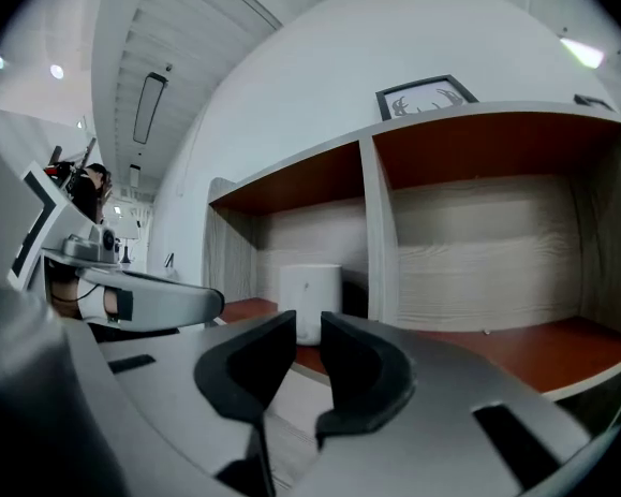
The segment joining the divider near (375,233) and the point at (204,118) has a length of 1816 millimeters.
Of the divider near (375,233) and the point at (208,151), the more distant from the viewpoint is the point at (208,151).
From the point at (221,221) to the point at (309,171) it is 235 millimeters.
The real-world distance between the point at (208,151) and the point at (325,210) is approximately 889 millimeters.
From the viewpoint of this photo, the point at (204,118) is 1057 millimeters away.
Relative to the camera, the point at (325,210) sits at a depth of 290 millimeters.
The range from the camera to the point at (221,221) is 314 millimeters.
